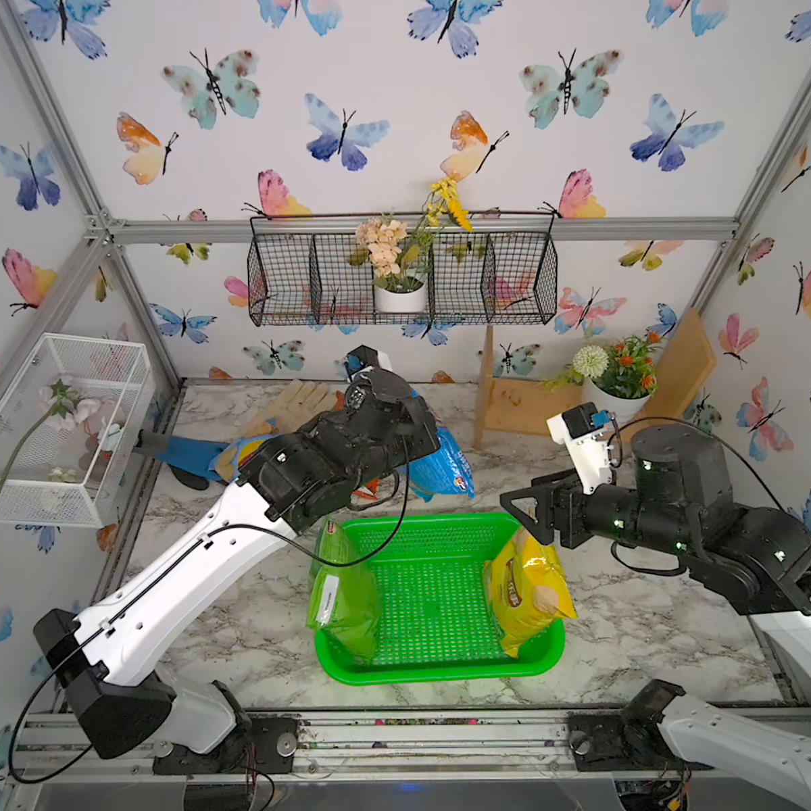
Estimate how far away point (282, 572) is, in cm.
92.7
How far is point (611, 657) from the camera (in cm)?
84.1
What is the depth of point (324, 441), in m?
0.492
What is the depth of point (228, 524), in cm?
43.3
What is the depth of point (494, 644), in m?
0.849
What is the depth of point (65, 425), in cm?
75.7
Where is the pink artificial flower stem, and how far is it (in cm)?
(65, 409), 75.8 cm
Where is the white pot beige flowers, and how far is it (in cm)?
(396, 290), 93.3 cm
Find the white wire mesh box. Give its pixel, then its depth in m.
(61, 450), 0.727 m
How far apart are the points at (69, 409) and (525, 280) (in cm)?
83.9
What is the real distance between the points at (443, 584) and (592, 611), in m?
0.260
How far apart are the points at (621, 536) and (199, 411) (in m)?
0.966
